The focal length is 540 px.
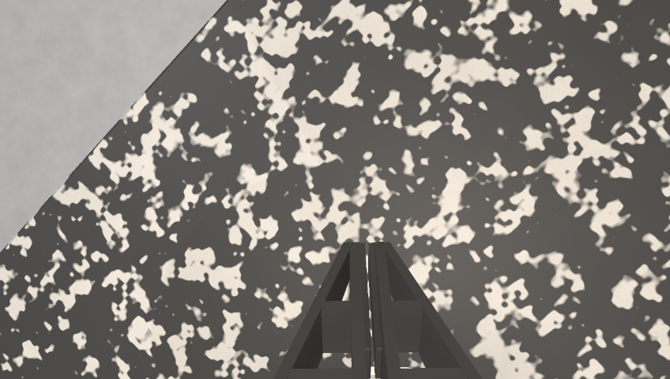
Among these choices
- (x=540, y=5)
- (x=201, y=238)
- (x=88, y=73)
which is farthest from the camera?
(x=88, y=73)

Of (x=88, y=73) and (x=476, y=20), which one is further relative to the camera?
(x=88, y=73)

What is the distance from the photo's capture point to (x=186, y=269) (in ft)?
0.830

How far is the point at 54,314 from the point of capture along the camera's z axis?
0.268 meters

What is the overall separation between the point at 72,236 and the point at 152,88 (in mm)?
84

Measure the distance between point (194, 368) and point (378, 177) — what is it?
0.413ft

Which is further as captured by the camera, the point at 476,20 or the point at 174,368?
the point at 174,368

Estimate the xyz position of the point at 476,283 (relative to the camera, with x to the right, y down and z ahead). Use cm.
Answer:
(6.0, 4.0, 22.6)

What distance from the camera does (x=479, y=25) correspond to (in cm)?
22.2

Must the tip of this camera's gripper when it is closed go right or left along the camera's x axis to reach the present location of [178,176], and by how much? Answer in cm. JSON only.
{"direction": "left", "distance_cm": 8.1}

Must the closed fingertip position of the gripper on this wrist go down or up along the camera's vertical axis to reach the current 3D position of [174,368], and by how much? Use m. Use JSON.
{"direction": "down", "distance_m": 0.070}

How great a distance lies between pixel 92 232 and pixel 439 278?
168mm

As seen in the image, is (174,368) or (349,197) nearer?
(349,197)

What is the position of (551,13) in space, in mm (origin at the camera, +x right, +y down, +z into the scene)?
(87, -71, 216)

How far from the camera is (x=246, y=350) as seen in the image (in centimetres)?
24.8

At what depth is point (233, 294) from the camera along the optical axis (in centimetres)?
24.9

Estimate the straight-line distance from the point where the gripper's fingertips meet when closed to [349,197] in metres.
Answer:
0.113

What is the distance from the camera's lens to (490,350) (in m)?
0.226

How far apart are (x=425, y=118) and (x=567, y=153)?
59mm

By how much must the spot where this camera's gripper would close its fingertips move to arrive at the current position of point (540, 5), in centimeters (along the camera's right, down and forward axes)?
(7.6, -9.0, 9.3)

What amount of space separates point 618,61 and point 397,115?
8.9 cm

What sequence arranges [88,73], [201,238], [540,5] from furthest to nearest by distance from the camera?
[88,73], [201,238], [540,5]

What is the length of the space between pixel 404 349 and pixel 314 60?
0.159 meters

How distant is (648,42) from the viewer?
0.688 feet

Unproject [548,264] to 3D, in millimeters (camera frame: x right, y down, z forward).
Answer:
(88, 31, 220)

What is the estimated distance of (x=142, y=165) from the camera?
10.06 inches

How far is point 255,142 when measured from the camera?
0.244m
